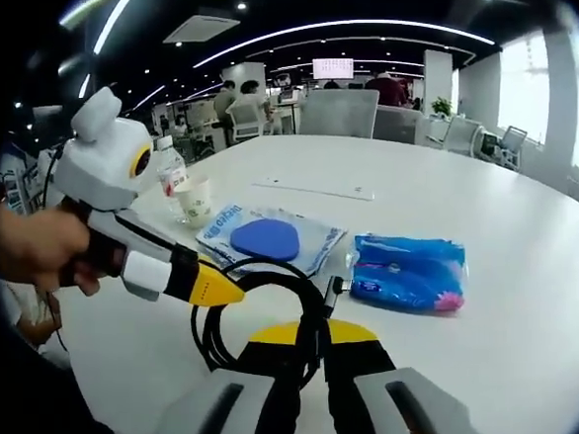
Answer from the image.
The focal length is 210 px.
greater camera distance (the spot at (441, 77), the spot at (253, 73)): The spot at (253, 73).
greater camera distance (the spot at (174, 95), the spot at (195, 264)): The spot at (174, 95).
greater camera distance (the spot at (165, 87), the spot at (237, 288)): The spot at (165, 87).
range to the spot at (160, 190): 62 cm.
estimated 3D distance, the spot at (165, 87) to the spot at (195, 264): 654 cm.
